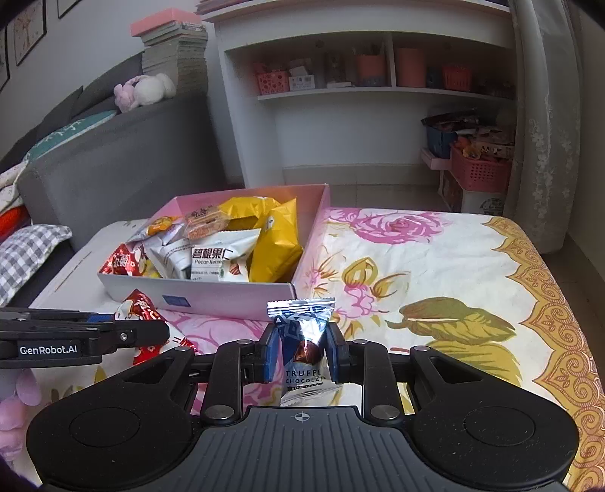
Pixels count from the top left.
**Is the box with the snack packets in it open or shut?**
Open at the top

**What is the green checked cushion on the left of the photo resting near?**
The checked cloth on the left isn't green; it is grey and white, and it lies by the sofa.

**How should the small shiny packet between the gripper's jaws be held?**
Hold it gently so that the wrapper doesn't tear and the contents aren't crushed.

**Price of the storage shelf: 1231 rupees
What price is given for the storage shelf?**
The storage shelf is priced at 1231 rupees.

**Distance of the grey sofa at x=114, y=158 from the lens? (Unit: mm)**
~587 millimetres.

